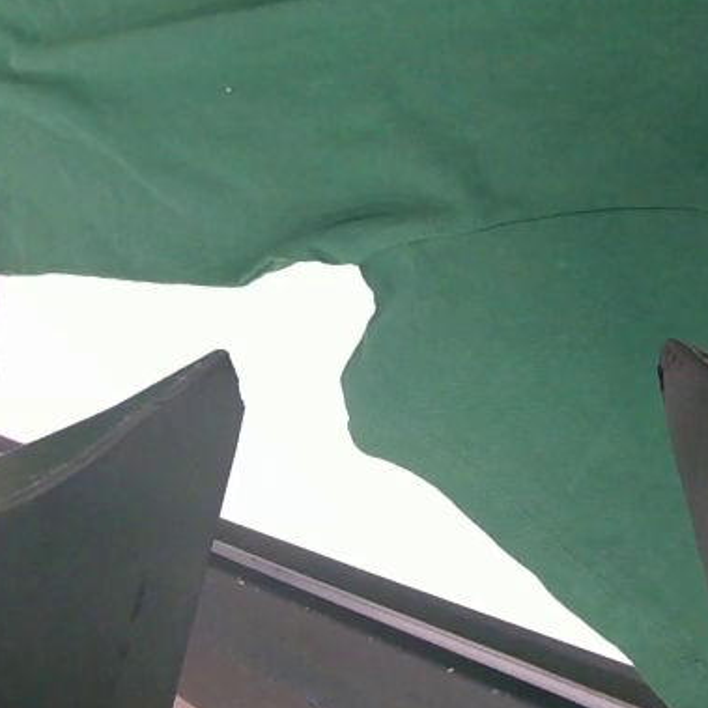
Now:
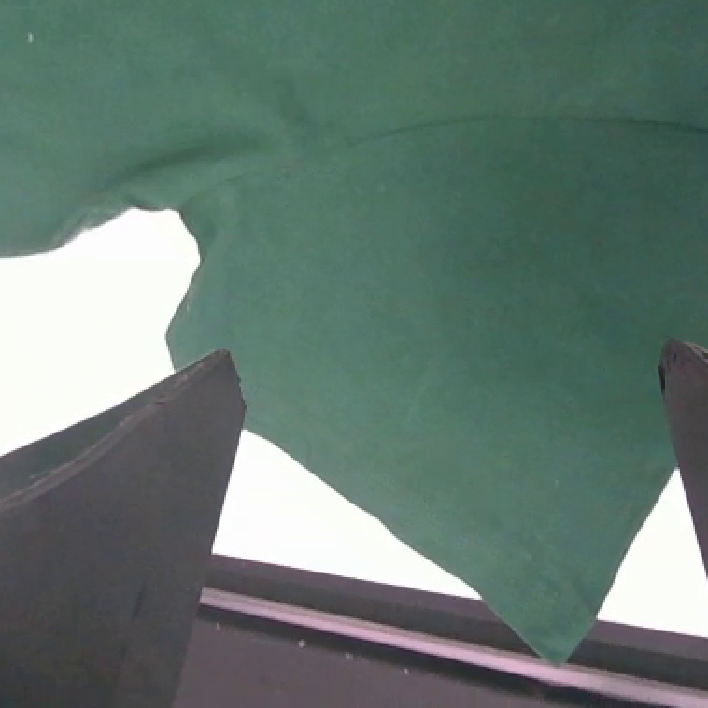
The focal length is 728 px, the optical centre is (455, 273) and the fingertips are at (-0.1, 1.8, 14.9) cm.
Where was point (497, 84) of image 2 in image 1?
[694, 177]
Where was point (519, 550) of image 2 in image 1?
[678, 628]
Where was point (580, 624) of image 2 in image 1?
out of view
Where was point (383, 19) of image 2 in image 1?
[575, 101]
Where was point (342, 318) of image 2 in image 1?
[512, 383]
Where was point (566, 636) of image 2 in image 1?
out of view
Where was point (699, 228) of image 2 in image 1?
out of view
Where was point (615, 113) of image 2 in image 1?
out of view
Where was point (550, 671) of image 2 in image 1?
out of view
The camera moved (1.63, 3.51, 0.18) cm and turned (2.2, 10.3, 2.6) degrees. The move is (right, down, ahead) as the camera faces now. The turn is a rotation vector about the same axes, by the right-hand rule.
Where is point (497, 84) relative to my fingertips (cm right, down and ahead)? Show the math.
Match in image 1: (694, 177)
Lens distortion: small
With the camera's turn undone = (694, 177) rotated by (-2.2, -10.3, -2.6) degrees = (551, 201)
Shift in y = 201 − 84 = 117 px
Pixels from centre = 201 − 273 = -72 px
Depth = (focal length × move down − pixels from centre × move ahead) ÷ shift = (728 × 3.51 − (-72) × 0.18) ÷ 117 = (2555.28 − (-12.96)) ÷ 117 = 2568.24 ÷ 117 = 22.0 cm
Right of the camera = (x − centre x) × depth ÷ focal length = (497 − 455) × 22.0 ÷ 728 = 1.3 cm
Down from the camera = (y − centre y) × depth ÷ focal length = (84 − 273) × 22.0 ÷ 728 = -5.7 cm
Offset = (right, down, depth) − fingertips = (1.3, -5.7, 22.0) − (-0.1, 1.8, 14.9) = (1.4, -7.5, 7.1) cm
Would closing now pinch that exact spot? no
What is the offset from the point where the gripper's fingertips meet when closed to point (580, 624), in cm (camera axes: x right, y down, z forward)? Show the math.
Match in image 1: out of view, so can't triangulate
Depth by eye ≈ 25.2 cm
Right of the camera ≈ 4.4 cm
Down from the camera ≈ 12.3 cm
Offset = (right, down, depth) − fingertips = (4.4, 12.3, 25.2) − (-0.1, 1.8, 14.9) = (4.5, 10.5, 10.3) cm
Would closing now pinch that exact spot? no
